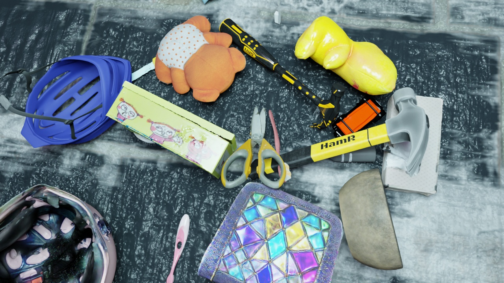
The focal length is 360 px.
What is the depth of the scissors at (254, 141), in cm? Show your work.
Opposite edges: (263, 107), (264, 184)
True span across the view ≈ 13.9 cm
Span in pixels = sqrt((264 - 263)^2 + (184 - 107)^2) = 77 px
Depth = focal length * true span / span in pixels = 360 * 13.9 / 77 = 65.0 cm
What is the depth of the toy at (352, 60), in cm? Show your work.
Opposite edges: (302, 33), (396, 82)
True span across the view ≈ 19.6 cm
Span in pixels = sqrt((396 - 302)^2 + (82 - 33)^2) = 106 px
Depth = focal length * true span / span in pixels = 360 * 19.6 / 106 = 66.6 cm
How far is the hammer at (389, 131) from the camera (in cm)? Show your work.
Opposite edges: (282, 161), (413, 89)
True span across the view ≈ 25.7 cm
Span in pixels = sqrt((413 - 282)^2 + (161 - 89)^2) = 149 px
Depth = focal length * true span / span in pixels = 360 * 25.7 / 149 = 62.1 cm
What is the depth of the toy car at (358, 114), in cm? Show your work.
Opposite edges: (335, 136), (378, 103)
True span across the view ≈ 10.4 cm
Span in pixels = sqrt((378 - 335)^2 + (136 - 103)^2) = 54 px
Depth = focal length * true span / span in pixels = 360 * 10.4 / 54 = 69.3 cm
